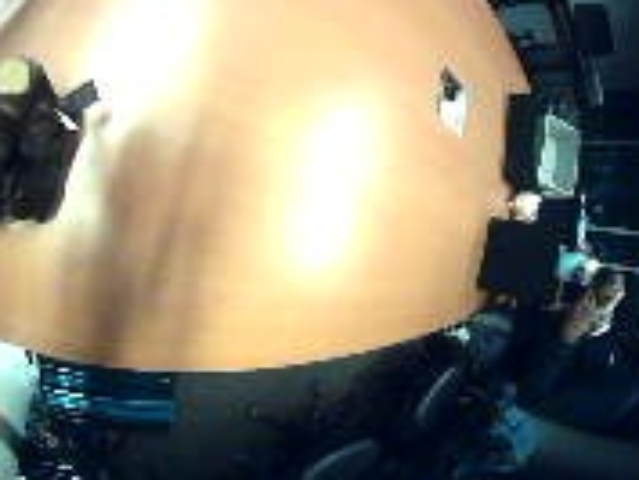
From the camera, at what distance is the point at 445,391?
66.28 inches

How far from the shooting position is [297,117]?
400 mm

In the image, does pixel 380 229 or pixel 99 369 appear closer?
pixel 99 369

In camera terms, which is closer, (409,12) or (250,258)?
(250,258)

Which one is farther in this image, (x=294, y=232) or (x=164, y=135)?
(x=294, y=232)

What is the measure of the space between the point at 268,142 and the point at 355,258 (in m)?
0.28

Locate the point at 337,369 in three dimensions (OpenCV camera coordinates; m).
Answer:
(0.121, 0.884, 1.780)

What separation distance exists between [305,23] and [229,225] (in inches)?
14.05

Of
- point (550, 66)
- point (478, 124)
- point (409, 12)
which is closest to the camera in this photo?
point (409, 12)

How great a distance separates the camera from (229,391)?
53.10 inches

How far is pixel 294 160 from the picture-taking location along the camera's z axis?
416 millimetres

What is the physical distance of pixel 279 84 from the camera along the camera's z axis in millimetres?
368

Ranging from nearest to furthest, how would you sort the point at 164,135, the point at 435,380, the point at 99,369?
the point at 164,135, the point at 99,369, the point at 435,380

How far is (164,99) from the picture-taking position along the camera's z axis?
0.28 m

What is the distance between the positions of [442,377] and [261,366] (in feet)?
5.21

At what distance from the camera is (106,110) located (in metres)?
0.25

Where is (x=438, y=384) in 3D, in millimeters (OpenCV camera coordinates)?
(748, 948, 1578)

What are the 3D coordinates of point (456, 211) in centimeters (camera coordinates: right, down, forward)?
(41.5, -7.6, 76.5)

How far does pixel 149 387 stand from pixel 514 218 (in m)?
1.42

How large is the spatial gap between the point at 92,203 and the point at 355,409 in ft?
7.65

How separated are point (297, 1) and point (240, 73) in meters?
0.18

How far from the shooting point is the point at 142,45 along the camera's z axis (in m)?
0.24

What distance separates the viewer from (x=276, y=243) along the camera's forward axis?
43.3cm
